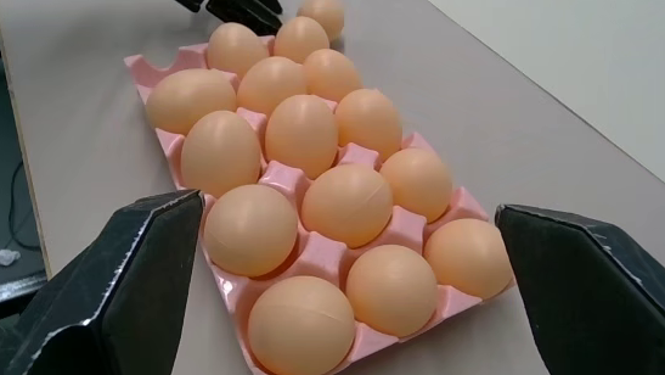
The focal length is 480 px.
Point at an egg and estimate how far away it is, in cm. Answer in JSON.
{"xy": [302, 319], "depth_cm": 18.0}
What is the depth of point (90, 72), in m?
0.341
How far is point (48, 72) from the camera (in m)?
0.334
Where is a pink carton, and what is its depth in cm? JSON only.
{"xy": [326, 258], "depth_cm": 21.2}
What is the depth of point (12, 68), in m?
0.332
